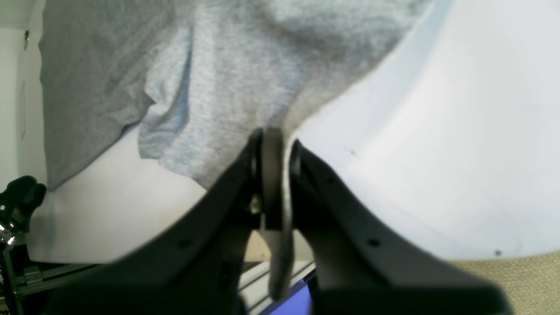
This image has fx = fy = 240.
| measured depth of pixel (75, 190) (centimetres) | 38.1 |
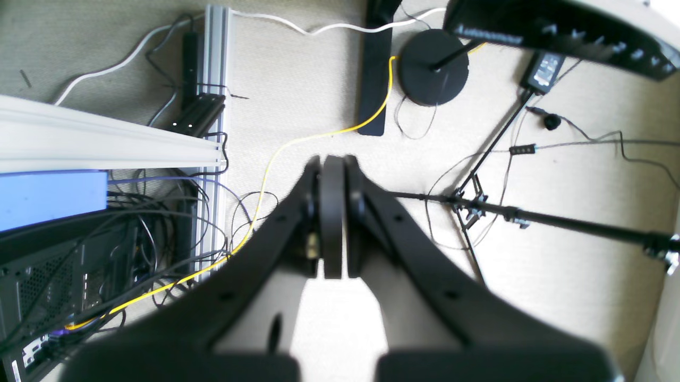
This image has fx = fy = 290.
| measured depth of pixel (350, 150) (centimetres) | 86.8 |
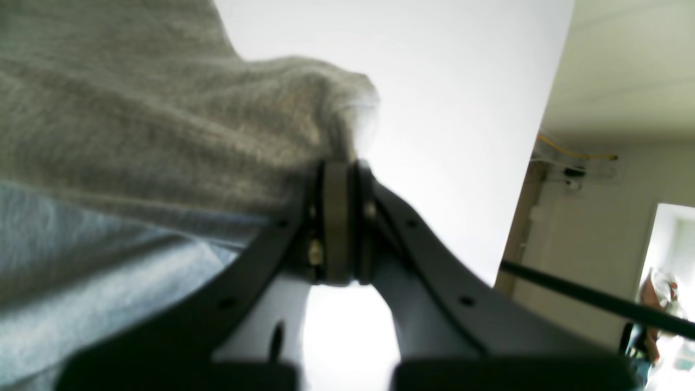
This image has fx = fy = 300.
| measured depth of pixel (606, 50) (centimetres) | 73.5 |
